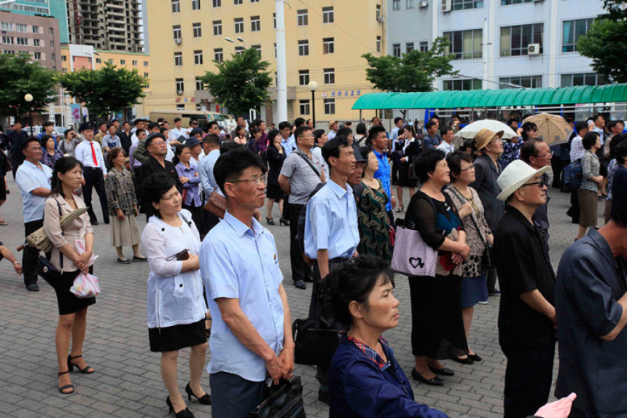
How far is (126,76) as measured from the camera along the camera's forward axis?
4319cm

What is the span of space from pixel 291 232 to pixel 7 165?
7600mm

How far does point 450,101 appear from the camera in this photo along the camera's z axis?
25.3m

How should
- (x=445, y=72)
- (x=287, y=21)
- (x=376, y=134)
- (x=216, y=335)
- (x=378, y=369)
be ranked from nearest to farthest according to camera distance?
(x=378, y=369) < (x=216, y=335) < (x=376, y=134) < (x=445, y=72) < (x=287, y=21)

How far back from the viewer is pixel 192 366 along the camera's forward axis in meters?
4.62

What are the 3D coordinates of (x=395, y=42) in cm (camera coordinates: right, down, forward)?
(683, -1384, 5038)

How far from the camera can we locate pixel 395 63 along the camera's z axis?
40031 mm

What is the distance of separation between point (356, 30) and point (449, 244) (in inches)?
1938

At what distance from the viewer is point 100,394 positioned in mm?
4957

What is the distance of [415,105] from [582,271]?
24.2 metres

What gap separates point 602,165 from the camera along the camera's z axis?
11180 mm

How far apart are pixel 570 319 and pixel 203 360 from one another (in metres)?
2.70

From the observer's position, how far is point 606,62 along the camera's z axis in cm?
2488

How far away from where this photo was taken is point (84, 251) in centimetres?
513

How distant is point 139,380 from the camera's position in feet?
17.2

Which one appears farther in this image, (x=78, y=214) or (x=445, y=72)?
(x=445, y=72)

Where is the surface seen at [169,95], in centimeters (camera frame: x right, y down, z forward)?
(-1490, -1169, 6262)

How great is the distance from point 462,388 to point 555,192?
12.5 metres

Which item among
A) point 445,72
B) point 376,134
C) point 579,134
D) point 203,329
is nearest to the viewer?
point 203,329

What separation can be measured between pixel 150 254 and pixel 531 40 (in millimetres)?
44281

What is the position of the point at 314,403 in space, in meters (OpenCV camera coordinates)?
(0.01, 1.53, 4.76)

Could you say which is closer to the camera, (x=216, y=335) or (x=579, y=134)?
(x=216, y=335)

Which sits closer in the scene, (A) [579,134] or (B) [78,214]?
(B) [78,214]
